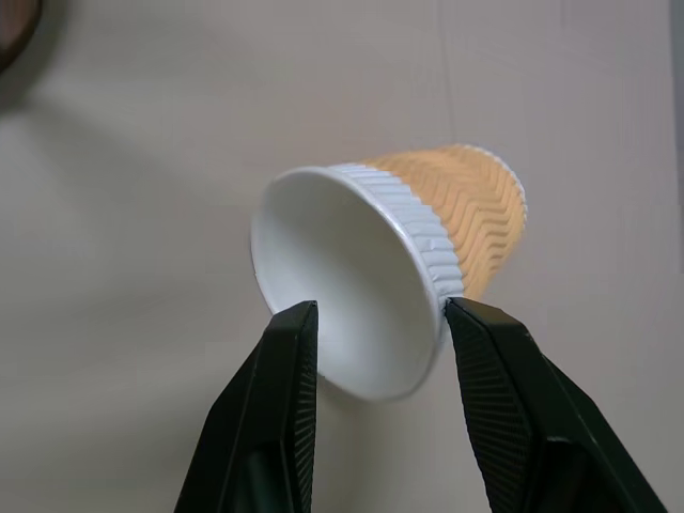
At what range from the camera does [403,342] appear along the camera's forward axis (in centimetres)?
10.8

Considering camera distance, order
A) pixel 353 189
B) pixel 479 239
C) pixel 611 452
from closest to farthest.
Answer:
1. pixel 611 452
2. pixel 353 189
3. pixel 479 239

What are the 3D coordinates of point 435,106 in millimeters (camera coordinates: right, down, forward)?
(53, -82, 227)

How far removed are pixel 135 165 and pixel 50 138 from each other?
2.3 centimetres

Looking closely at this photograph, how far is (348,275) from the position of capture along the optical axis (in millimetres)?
114

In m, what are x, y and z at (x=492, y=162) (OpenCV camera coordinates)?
(0.064, -0.039, 0.173)

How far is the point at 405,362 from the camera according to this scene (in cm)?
11.0

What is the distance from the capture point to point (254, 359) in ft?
0.238

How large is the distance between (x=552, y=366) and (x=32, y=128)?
0.138m

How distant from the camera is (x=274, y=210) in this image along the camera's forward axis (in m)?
0.125

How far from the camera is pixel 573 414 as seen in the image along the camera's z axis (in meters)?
0.062

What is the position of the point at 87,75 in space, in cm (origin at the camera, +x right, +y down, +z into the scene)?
(-7.3, -5.4, 12.2)

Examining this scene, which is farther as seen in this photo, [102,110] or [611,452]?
[102,110]

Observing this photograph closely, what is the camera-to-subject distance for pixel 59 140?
11.8 cm

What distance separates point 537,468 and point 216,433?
4.7 centimetres

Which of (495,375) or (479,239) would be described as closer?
(495,375)

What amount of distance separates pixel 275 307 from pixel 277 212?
0.034m

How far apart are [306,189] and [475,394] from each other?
65mm

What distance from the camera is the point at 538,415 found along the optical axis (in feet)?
0.199

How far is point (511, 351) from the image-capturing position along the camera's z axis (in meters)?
0.071

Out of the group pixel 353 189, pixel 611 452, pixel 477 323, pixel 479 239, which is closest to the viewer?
pixel 611 452

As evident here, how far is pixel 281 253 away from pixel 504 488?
0.084 meters
